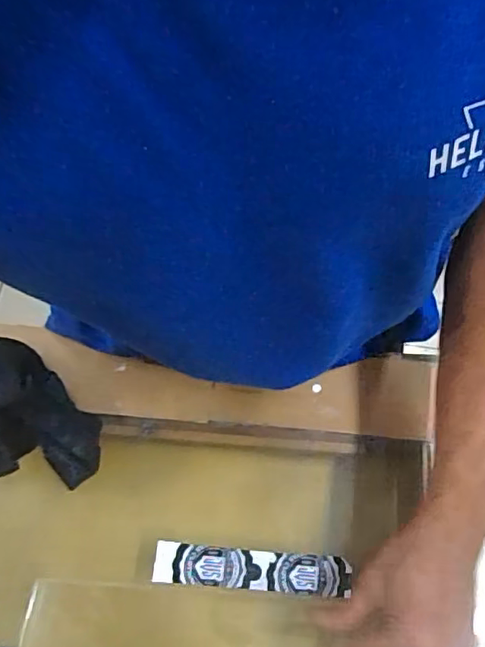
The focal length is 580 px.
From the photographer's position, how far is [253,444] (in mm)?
515

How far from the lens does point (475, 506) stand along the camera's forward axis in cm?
37.0

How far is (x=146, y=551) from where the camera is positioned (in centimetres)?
50.6

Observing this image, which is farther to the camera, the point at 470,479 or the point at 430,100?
the point at 470,479

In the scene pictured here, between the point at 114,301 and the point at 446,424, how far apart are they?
9.39 inches

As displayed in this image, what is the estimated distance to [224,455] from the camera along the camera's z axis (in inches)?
20.93

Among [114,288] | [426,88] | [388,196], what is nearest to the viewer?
[426,88]

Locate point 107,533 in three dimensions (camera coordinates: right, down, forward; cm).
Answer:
(-11.9, 18.8, 51.6)

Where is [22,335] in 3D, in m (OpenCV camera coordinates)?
(-0.191, 0.012, 0.530)

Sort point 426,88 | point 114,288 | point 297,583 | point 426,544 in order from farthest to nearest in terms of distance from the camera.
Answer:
point 297,583, point 426,544, point 114,288, point 426,88

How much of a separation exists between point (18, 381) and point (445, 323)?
33.1cm

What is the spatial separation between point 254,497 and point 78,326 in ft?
0.704

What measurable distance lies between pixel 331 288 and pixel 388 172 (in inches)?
3.88

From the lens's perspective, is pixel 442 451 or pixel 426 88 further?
pixel 442 451

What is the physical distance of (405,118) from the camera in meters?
0.201

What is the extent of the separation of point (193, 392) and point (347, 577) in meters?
0.206

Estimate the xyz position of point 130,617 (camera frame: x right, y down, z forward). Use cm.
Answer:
(-9.5, 25.0, 48.5)

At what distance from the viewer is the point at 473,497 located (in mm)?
371

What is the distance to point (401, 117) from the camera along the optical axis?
0.657 ft

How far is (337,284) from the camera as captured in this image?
306 millimetres

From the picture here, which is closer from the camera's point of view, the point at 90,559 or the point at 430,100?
the point at 430,100

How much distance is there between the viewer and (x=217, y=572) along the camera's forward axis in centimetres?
45.8
